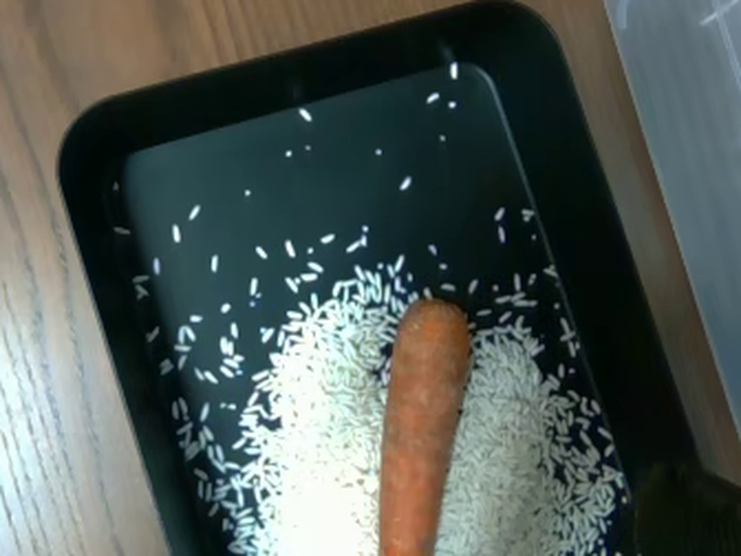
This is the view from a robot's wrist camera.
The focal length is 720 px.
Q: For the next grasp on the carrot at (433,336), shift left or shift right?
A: right
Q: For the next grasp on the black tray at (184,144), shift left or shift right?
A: left
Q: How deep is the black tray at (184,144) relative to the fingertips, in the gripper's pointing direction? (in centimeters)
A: 19.9 cm
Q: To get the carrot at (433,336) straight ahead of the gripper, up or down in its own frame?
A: down
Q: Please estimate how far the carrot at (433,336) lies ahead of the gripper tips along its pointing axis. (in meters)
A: 0.148 m
